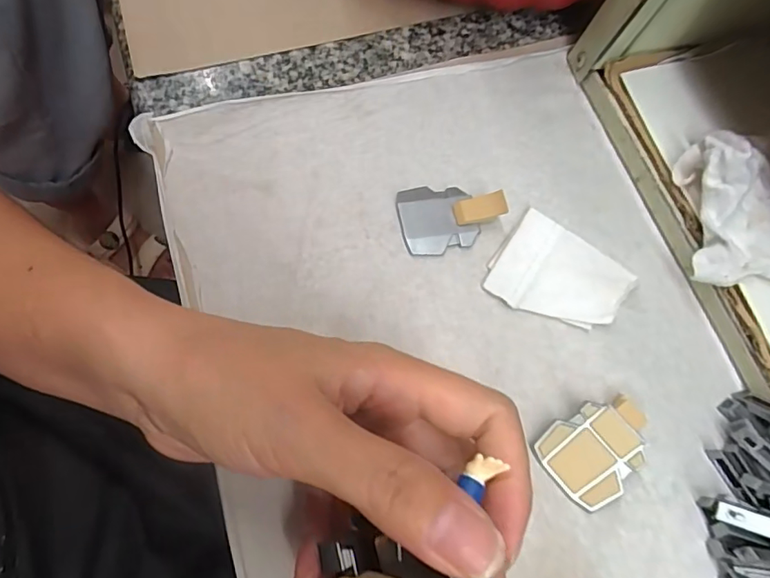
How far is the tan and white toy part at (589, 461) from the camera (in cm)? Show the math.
Edge pixels: (556, 485), (641, 412)
True size ≈ 4.6 cm
Size in the image = √((641 − 556)² + (485 − 412)²) = 112 px
Focal length ≈ 510 px
Depth = focal length × true size ÷ size in the image = 510 × 4.6 ÷ 112 = 20.9 cm
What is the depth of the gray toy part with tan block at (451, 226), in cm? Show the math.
Edge pixels: (396, 210), (508, 210)
True size ≈ 5.4 cm
Size in the image = 508 − 396 = 112 px
Depth = focal length × true size ÷ size in the image = 510 × 5.4 ÷ 112 = 24.6 cm
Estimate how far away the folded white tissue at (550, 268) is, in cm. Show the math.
Edge pixels: (503, 246), (615, 318)
True size ≈ 6.2 cm
Size in the image = √((615 − 503)² + (318 − 246)²) = 133 px
Depth = focal length × true size ÷ size in the image = 510 × 6.2 ÷ 133 = 23.8 cm
